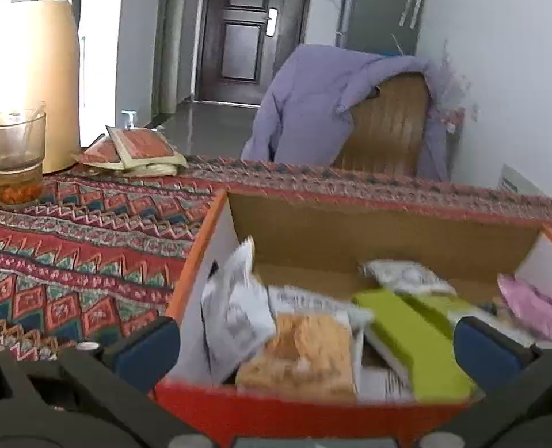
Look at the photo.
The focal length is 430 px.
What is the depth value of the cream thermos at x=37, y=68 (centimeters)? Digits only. 48.9
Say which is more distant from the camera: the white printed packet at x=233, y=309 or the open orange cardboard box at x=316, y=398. white printed packet
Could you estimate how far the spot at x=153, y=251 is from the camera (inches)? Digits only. 15.9
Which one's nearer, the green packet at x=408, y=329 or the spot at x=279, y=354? spot at x=279, y=354
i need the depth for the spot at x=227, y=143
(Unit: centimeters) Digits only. 332.1
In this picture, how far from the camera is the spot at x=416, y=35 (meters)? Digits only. 2.742
